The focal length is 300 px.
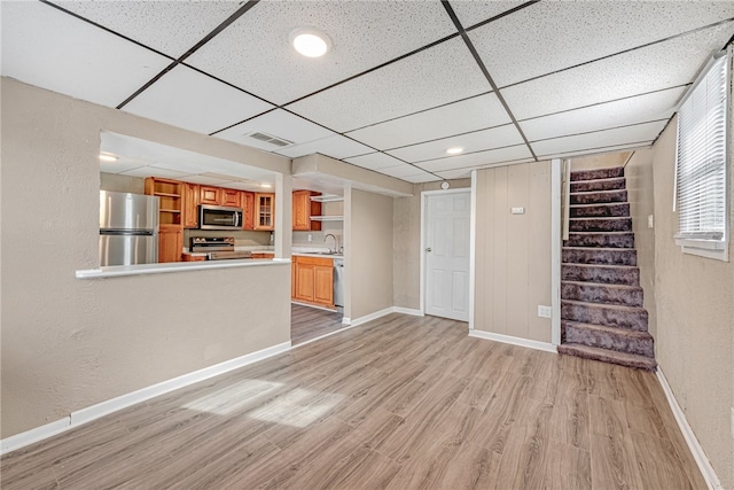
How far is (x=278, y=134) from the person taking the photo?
2.75 metres

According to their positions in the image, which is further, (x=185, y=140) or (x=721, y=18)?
(x=185, y=140)

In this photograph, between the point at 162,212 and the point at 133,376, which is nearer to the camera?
the point at 133,376

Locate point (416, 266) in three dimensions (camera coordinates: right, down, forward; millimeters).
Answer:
(858, 375, 5234)

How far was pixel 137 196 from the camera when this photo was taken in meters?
4.19

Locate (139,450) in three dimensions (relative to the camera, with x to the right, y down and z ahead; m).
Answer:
(-1.39, 1.26, 1.87)

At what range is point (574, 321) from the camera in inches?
146

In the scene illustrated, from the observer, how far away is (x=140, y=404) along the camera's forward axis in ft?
7.71

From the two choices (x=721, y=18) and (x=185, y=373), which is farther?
(x=185, y=373)

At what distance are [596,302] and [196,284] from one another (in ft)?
14.9

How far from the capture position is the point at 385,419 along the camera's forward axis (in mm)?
2221

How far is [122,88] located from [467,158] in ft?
10.5

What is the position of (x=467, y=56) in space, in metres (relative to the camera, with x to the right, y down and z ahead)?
(0.52, -0.97, 1.57)

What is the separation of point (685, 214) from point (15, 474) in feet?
14.3

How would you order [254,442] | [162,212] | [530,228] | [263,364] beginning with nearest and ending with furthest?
[254,442]
[263,364]
[530,228]
[162,212]

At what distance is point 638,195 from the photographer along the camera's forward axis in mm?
3793

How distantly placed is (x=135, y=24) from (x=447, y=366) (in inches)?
135

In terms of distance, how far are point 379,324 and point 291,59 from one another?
3.80 meters

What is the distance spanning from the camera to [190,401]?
2.42m

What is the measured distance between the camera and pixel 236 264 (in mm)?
3076

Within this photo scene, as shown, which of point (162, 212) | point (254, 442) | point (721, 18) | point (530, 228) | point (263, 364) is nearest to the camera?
point (721, 18)

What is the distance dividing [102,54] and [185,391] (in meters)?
2.43

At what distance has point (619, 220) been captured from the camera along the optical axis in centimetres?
427
